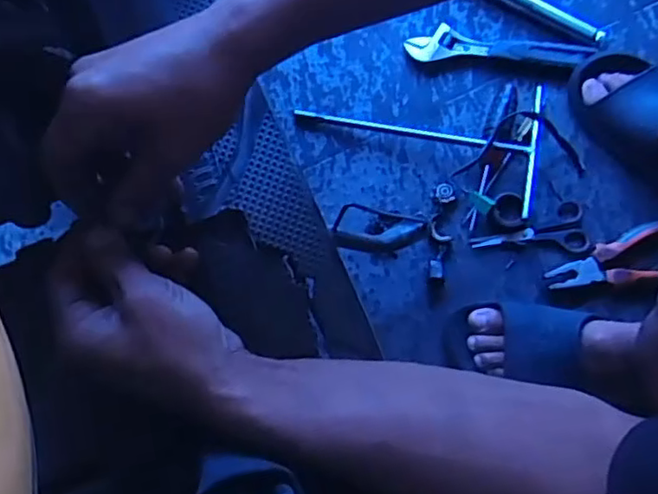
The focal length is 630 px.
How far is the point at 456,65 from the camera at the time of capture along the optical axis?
801 mm

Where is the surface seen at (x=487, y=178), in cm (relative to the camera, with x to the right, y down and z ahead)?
(18.9, -8.2, 74.6)

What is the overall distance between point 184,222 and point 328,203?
36.5 cm

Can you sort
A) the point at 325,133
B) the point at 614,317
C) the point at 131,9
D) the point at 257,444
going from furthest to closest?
the point at 325,133 > the point at 614,317 > the point at 131,9 > the point at 257,444

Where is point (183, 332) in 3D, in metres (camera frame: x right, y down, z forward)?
(-0.077, 0.045, 0.333)

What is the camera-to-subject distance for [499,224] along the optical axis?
73.8 cm

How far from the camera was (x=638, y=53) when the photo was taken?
78.6 centimetres

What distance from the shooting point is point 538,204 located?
0.745 meters

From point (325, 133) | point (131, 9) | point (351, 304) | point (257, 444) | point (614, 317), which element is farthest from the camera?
point (325, 133)

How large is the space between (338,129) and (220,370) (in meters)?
0.503

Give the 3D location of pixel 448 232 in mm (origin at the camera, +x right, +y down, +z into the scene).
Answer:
(141, -17, 743)

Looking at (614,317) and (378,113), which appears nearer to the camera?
(614,317)

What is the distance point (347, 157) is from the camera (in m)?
0.777

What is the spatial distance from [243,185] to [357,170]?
36.6 cm

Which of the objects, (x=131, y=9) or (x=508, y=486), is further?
(x=131, y=9)

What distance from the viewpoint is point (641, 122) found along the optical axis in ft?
2.388

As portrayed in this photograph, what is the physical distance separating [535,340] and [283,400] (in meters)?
0.376

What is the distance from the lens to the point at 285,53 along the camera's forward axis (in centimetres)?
34.9

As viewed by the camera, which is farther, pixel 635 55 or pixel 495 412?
pixel 635 55

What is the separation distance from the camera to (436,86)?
80.0 cm

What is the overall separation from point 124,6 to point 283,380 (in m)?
0.240

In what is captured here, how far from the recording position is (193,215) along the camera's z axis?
41.1 cm

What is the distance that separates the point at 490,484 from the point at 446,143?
499 millimetres
